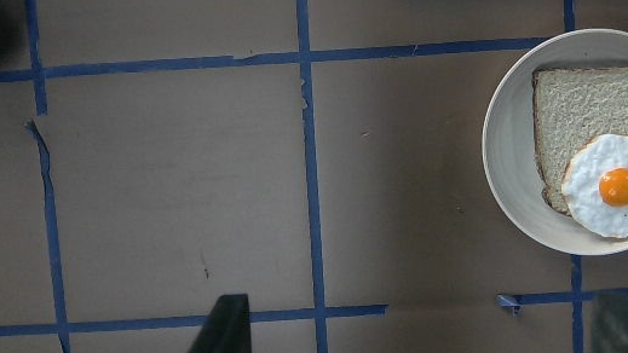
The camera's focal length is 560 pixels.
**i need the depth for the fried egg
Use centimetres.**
The camera is 48.6 cm from the fried egg.

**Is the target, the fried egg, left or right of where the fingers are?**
It's right for the fried egg.

